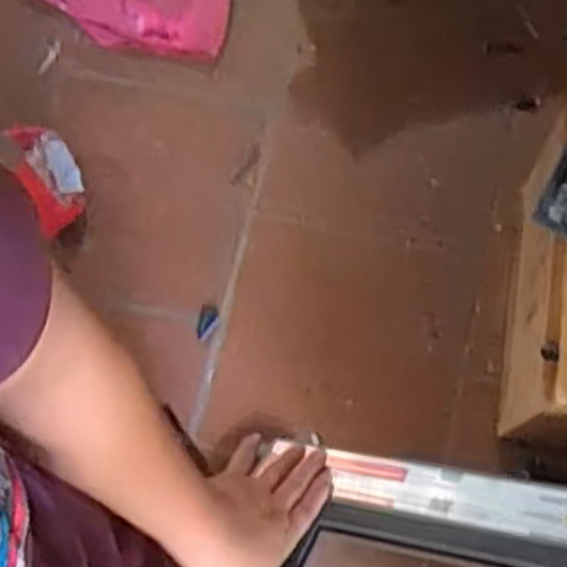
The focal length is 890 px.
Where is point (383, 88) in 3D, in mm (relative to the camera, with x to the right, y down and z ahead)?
(177, -344, 1582)

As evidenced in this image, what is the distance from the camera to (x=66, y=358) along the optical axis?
0.453 metres

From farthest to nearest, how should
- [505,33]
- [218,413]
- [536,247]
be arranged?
[505,33]
[218,413]
[536,247]

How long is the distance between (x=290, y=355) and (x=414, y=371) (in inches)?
8.19

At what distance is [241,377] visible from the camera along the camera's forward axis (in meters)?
1.473

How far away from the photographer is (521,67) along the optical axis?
1624 millimetres

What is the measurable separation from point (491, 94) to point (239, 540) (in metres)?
1.133

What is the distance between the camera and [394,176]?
58.85 inches

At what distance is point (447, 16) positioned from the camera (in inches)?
64.22

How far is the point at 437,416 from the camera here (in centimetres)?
142.6

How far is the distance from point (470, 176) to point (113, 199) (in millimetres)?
594

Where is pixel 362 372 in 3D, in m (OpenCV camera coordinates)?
(0.132, 0.148, 1.475)

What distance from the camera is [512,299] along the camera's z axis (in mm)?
1253

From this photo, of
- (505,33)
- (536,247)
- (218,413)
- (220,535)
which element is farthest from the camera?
(505,33)

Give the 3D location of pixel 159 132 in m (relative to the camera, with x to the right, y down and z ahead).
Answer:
(-0.209, -0.256, 1.545)

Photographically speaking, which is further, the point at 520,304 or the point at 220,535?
the point at 520,304

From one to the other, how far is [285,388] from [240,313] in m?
0.150

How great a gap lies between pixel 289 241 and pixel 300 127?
0.634 feet

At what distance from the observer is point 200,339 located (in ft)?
4.633

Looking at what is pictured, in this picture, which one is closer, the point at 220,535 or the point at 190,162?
the point at 220,535

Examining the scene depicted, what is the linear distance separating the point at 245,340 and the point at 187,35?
21.18 inches

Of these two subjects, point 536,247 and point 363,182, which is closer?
point 536,247

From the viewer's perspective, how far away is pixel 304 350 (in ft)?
4.902
